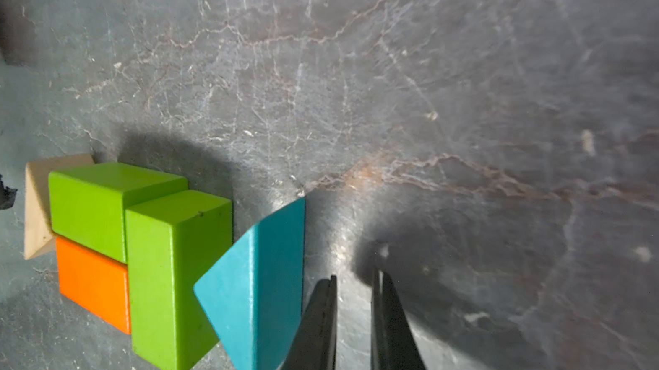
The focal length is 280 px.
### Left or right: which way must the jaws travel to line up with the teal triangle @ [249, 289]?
left

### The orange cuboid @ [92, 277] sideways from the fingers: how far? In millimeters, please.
123 to the left

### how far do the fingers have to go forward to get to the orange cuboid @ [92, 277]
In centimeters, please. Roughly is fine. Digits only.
3

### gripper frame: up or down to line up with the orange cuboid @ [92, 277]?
down

